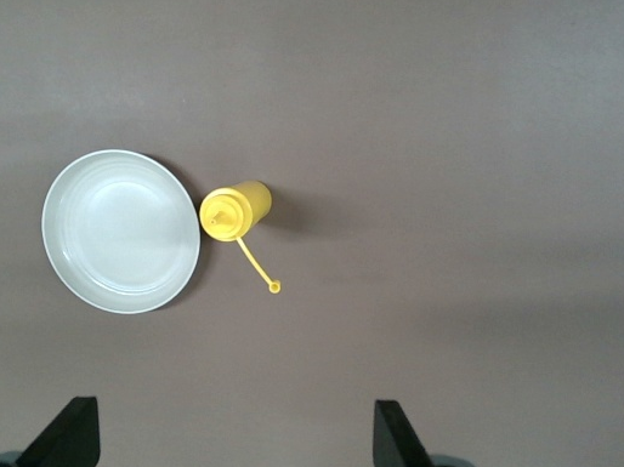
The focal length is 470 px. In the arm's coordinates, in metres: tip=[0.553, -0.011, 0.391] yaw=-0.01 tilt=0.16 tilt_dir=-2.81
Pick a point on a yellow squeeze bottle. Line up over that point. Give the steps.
Yellow squeeze bottle: at (230, 210)
Spot straight below the gripper: (310, 233)
Gap right in the image ≈ -0.060 m
Gap up in the image ≈ 0.042 m
Image right, in the arm's axes = (cos(yaw), sin(yaw)) = (cos(-0.01), sin(-0.01)) = (1.000, -0.010)
Image up, in the arm's axes = (-sin(yaw), cos(yaw)) = (0.010, 1.000)
Move = gap right × image right + gap up × image up = -0.060 × (1.000, -0.010) + 0.042 × (0.010, 1.000) = (-0.060, 0.043) m
New position = tip + move = (0.553, -0.011) + (-0.060, 0.043) = (0.493, 0.032) m
Distance to move = √((-0.060)² + 0.043²) = 0.074 m
Lined up before moving (within 0.02 m)? 0.074 ≥ 0.02, so no
